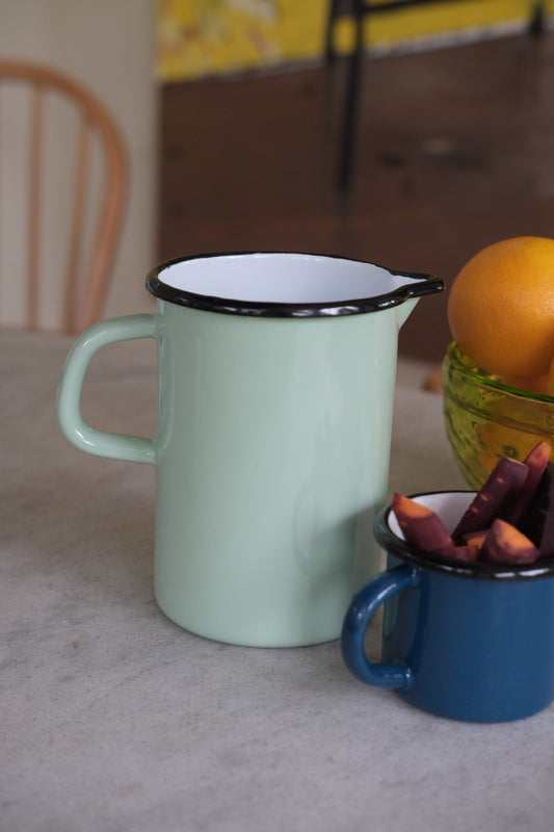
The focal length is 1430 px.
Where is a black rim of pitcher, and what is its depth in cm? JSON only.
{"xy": [290, 309], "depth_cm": 63.4}
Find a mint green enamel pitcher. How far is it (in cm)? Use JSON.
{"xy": [263, 435], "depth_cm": 65.8}
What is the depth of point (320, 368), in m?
0.653
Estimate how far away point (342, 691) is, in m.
0.664
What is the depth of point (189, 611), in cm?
69.5
